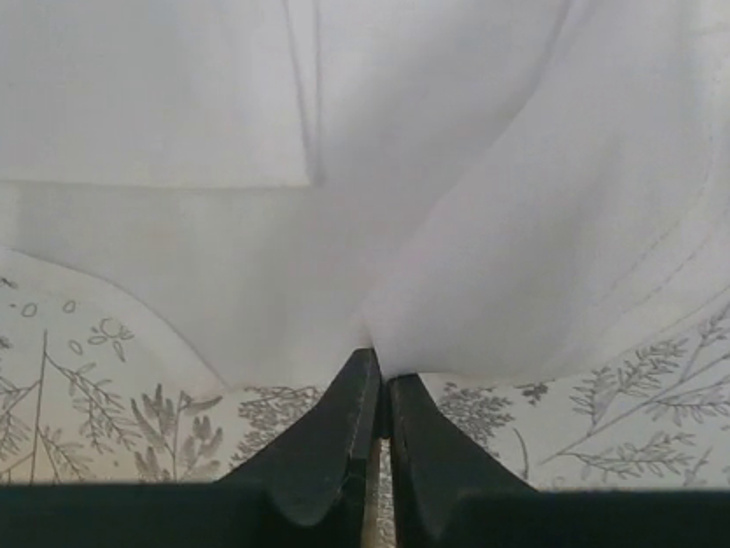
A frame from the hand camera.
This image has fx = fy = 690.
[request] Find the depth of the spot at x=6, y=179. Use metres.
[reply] 0.222m
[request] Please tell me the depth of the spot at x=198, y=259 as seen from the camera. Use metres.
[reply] 0.232m
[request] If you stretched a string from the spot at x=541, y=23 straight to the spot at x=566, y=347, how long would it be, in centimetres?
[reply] 8.9cm
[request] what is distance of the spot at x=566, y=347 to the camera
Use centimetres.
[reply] 18.9cm
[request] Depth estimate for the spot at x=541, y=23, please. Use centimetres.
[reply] 18.4cm
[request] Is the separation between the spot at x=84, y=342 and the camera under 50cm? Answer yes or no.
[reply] yes
